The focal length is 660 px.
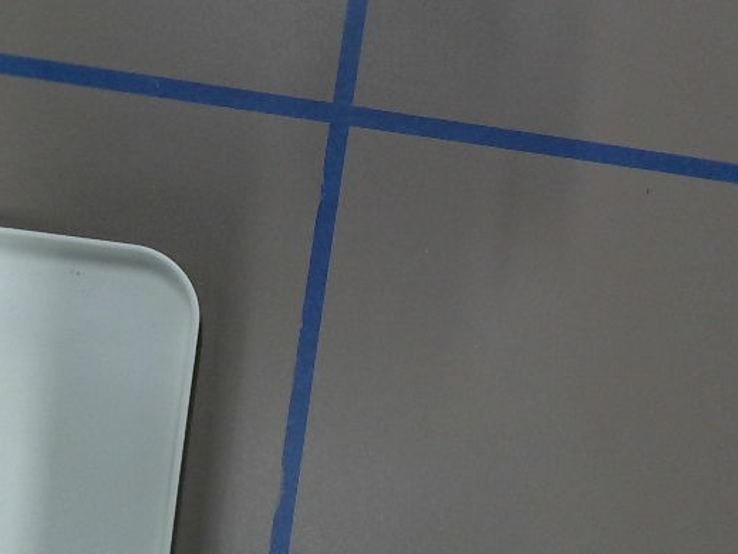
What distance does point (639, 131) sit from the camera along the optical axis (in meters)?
0.342

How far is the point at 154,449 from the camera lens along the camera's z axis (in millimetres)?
328

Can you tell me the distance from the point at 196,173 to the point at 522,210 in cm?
16.7

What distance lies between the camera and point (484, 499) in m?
0.341

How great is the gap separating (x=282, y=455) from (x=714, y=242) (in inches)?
9.86

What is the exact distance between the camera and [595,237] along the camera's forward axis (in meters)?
0.342

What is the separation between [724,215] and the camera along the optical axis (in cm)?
34.5

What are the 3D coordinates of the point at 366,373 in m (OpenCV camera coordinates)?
(-0.001, 0.050, 0.337)

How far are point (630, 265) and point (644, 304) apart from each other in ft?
0.071

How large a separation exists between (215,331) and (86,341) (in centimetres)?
6.4

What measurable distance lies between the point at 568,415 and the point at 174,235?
0.732 ft

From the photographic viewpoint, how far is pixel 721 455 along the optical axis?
0.347 meters

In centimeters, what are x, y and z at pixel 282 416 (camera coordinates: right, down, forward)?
(-4.5, 7.2, 33.5)

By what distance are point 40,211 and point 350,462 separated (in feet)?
0.660

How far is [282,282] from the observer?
0.333 meters

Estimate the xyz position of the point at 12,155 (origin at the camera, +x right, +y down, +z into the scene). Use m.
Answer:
(-0.177, -0.060, 0.325)

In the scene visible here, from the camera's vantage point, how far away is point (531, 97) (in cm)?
33.9

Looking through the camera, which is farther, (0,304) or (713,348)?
(713,348)

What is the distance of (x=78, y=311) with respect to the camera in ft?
1.066
